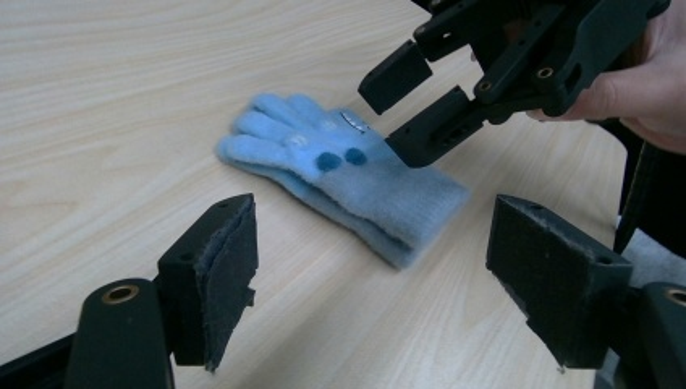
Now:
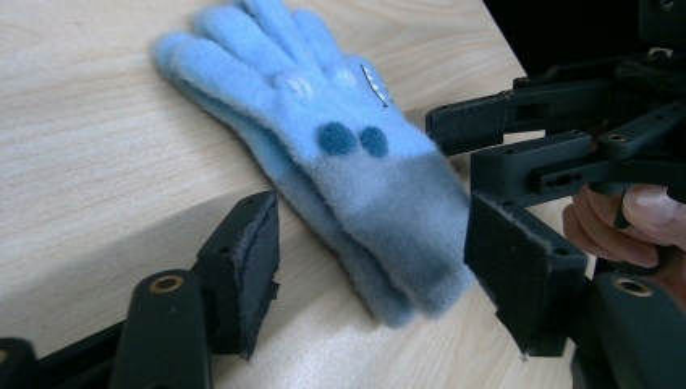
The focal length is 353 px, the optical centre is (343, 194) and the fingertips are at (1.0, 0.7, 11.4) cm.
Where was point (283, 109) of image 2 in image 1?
[293, 155]
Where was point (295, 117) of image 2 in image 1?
[300, 158]
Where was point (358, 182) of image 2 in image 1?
[349, 181]
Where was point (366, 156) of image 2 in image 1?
[351, 165]
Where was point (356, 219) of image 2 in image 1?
[353, 203]
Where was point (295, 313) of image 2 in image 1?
[336, 272]
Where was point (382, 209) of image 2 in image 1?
[372, 192]
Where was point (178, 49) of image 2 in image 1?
[228, 145]
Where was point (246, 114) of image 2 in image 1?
[273, 166]
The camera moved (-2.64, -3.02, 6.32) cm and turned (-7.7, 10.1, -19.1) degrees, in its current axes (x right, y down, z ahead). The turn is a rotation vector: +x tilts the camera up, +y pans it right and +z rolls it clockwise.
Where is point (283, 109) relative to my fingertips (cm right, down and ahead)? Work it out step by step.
In image 1: (293, 155)
Lens distortion: small
With the camera's turn undone = (293, 155) rotated by (7.7, -10.1, 19.1) degrees = (251, 78)
Shift in x = 251 - 283 = -32 px
Pixels from centre = 251 - 343 = -92 px
Depth = (focal length * move right - pixels from centre * move ahead) / shift = (353 * (-2.64) - (-92) * 6.32) / (-32) = (-931.92 - (-581.44)) / (-32) = -350.48 / (-32) = 11.0 cm
Right of the camera = (x - centre x) * depth / focal length = (283 - 343) * 11.0 / 353 = -1.9 cm
Down from the camera = (y - centre y) * depth / focal length = (109 - 194) * 11.0 / 353 = -2.6 cm
From the fingertips = (right, down, depth) - fingertips = (-1.9, -2.6, 11.0) - (1.0, 0.7, 11.4) = (-2.9, -3.3, -0.4) cm
Would closing now pinch that exact spot? no
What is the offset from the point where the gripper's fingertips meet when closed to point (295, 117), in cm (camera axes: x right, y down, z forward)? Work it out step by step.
In image 1: (300, 158)
Lens distortion: small
With the camera's turn undone = (300, 158) rotated by (7.7, -10.1, 19.1) degrees = (257, 84)
Shift in x = 257 - 295 = -38 px
Pixels from centre = 257 - 343 = -86 px
Depth = (focal length * move right - pixels from centre * move ahead) / shift = (353 * (-2.64) - (-86) * 6.32) / (-38) = (-931.92 - (-543.52)) / (-38) = -388.4 / (-38) = 10.2 cm
Right of the camera = (x - centre x) * depth / focal length = (295 - 343) * 10.2 / 353 = -1.4 cm
Down from the camera = (y - centre y) * depth / focal length = (117 - 194) * 10.2 / 353 = -2.2 cm
From the fingertips = (right, down, depth) - fingertips = (-1.4, -2.2, 10.2) - (1.0, 0.7, 11.4) = (-2.4, -2.9, -1.2) cm
Would closing now pinch that exact spot? no
